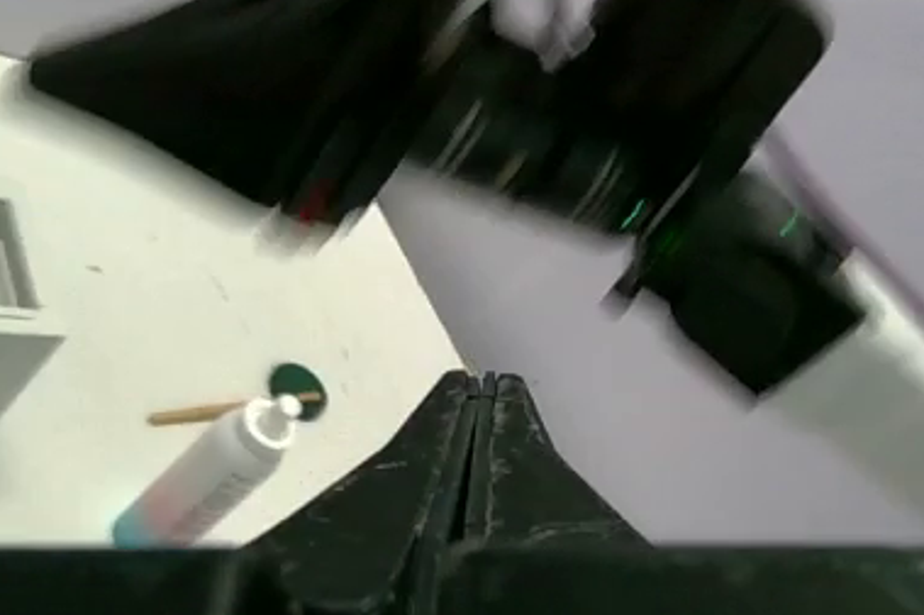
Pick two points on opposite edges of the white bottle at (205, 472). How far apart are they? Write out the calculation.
Real span ≈ 4.0 cm
Edges: (186, 452), (235, 503)
Apparent span = √((235 − 186)² + (503 − 452)²) = 71 px
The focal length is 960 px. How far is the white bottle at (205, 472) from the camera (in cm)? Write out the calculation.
Depth = focal length × real span / apparent span = 960 × 4.0 / 71 = 54.1 cm
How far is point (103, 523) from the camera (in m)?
0.583
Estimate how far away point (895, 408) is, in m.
0.374
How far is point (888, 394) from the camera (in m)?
0.371
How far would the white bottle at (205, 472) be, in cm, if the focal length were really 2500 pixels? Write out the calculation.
Depth = focal length × real span / apparent span = 2500 × 4.0 / 71 = 140.8 cm
